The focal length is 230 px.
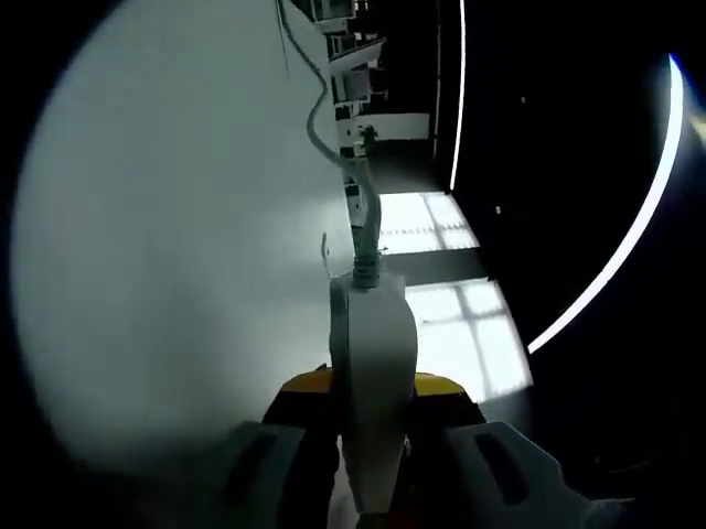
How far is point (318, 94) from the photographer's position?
42.1 centimetres

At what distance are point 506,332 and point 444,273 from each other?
127.5cm

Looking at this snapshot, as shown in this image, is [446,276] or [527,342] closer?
[527,342]

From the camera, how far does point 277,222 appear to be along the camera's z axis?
21.2 centimetres

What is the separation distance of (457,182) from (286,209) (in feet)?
15.55

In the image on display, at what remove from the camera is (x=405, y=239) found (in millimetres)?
3892

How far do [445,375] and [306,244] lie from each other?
2709 millimetres

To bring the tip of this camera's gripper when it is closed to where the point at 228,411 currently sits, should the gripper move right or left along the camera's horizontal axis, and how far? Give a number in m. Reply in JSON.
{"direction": "left", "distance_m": 0.077}

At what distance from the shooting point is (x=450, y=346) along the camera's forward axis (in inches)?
104.50

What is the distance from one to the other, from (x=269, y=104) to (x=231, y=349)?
0.22 m

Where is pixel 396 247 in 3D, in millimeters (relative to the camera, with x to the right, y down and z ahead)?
(450, -277, 3791)

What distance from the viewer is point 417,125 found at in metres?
4.89

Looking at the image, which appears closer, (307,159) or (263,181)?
(263,181)

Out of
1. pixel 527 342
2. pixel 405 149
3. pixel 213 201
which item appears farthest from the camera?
pixel 405 149

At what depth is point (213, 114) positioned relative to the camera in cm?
9.4

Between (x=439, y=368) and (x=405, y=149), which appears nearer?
(x=439, y=368)

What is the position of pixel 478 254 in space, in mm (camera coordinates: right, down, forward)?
(1790, -168, 3510)

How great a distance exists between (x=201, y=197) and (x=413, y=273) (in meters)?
3.34

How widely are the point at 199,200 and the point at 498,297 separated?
140.62 inches

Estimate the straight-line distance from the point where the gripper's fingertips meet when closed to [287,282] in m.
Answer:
0.14

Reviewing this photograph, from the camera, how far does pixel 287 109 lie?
229mm

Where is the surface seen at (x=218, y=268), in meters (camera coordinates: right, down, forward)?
(-0.087, 0.002, 0.113)

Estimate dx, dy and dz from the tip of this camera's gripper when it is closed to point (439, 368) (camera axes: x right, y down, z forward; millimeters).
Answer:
(849, 1207, 2373)

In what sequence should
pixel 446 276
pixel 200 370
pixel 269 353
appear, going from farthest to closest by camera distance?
pixel 446 276, pixel 269 353, pixel 200 370

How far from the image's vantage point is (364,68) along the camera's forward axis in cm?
195.1

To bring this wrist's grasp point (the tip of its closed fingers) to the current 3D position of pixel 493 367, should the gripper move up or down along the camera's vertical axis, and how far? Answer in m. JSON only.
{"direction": "down", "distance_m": 1.246}

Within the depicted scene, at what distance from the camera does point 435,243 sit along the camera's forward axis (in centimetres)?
380.7
